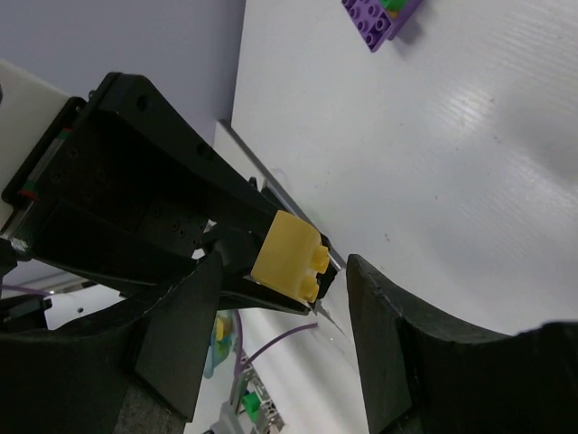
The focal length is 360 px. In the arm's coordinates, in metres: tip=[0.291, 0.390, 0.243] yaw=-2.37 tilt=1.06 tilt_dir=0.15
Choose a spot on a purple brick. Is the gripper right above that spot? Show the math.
Purple brick: pixel (376, 26)
Spot straight below the gripper: (533, 184)
Gap right in the image ≈ -0.126 m
Gap up in the image ≈ 0.118 m
Image right, in the arm's axes = (cos(yaw), sin(yaw)) = (cos(-2.37), sin(-2.37)) = (-0.717, -0.697)
Image up, in the arm's axes = (-sin(yaw), cos(yaw)) = (0.697, -0.717)
Move = gap right × image right + gap up × image up = -0.126 × (-0.717, -0.697) + 0.118 × (0.697, -0.717) = (0.173, 0.003) m
Target = tip + move = (0.291, 0.390) + (0.173, 0.003) = (0.464, 0.393) m
Length of the move = √(0.173² + 0.003²) = 0.173 m
Lined up (within 0.02 m)? 0.173 ≥ 0.02, so no
